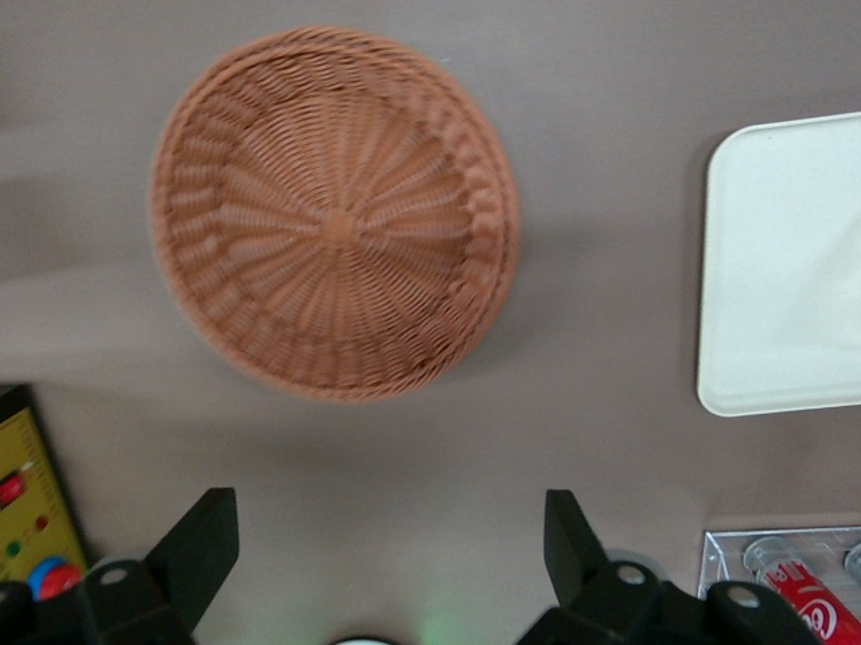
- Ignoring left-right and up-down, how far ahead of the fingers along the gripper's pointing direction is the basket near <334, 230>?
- Approx. 31.0 cm.
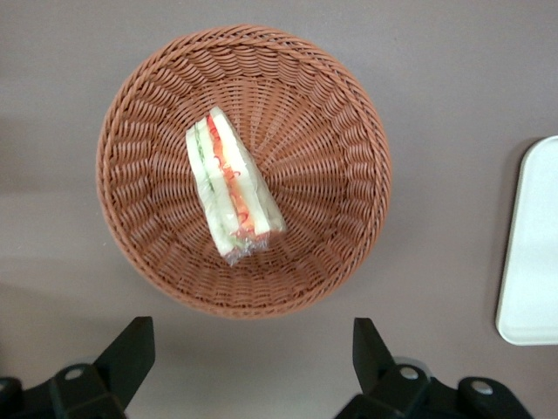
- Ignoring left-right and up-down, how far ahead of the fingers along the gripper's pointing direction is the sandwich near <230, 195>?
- Approx. 13.0 cm.
